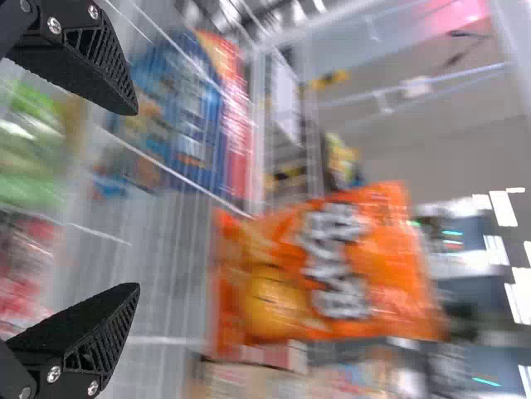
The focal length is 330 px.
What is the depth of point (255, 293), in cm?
33.6
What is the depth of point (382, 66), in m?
1.981
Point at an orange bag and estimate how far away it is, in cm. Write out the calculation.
Pixel: (328, 268)
Edge pixels: (317, 200), (328, 338)
Apparent size = sqrt((328 - 317)^2 + (338 - 200)^2) = 138 px
Actual size ≈ 14.3 cm
Depth = focal length * actual size / apparent size = 330 * 14.3 / 138 = 34.2 cm
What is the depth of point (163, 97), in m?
0.483
